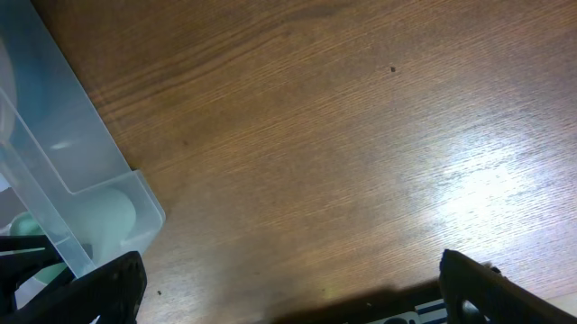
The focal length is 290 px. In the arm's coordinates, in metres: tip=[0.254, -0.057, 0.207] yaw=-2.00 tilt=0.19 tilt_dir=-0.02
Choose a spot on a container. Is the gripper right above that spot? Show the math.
Container: at (49, 117)
Where the gripper would land: (302, 142)
Gap right in the picture: about -0.277 m
Gap up in the picture: about 0.022 m
Picture right, in the arm's axes = (cos(yaw), sin(yaw)) = (cos(-2.00), sin(-2.00)) = (-0.416, -0.909)
Picture up, in the arm's axes = (-sin(yaw), cos(yaw)) = (0.909, -0.416)
Move = gap right * picture right + gap up * picture up = -0.277 * (-0.416, -0.909) + 0.022 * (0.909, -0.416) = (0.135, 0.243) m
Target = tip + move = (0.254, -0.057) + (0.135, 0.243) = (0.389, 0.186) m
Distance to move = sqrt(0.135^2 + 0.243^2) = 0.278 m
Lined up (within 0.02 m)? 0.278 >= 0.02, so no
